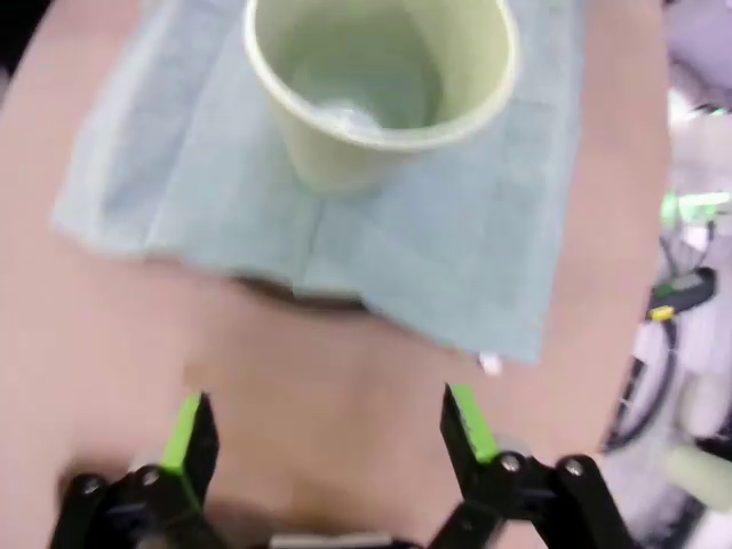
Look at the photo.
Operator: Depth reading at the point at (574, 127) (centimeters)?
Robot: It's 29.3 cm away.
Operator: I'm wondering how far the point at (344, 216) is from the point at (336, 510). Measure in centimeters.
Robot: Straight line: 22.2 cm.
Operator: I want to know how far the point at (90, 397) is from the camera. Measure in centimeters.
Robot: About 26.0 cm from the camera.
